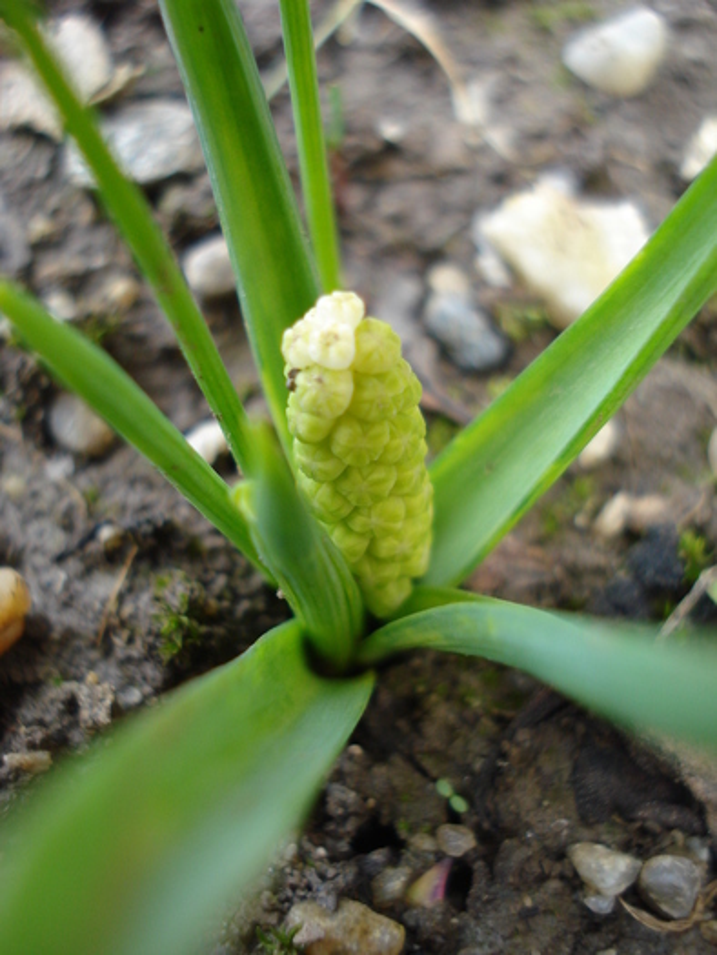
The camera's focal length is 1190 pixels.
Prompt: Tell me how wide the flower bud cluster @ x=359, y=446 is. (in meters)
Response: 0.012

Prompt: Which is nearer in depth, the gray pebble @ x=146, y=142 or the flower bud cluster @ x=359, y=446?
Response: flower bud cluster

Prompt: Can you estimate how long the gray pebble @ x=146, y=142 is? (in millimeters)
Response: 17

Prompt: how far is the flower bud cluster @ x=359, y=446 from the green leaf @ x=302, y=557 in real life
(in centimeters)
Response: 1.2

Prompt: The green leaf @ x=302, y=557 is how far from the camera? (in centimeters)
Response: 9.9

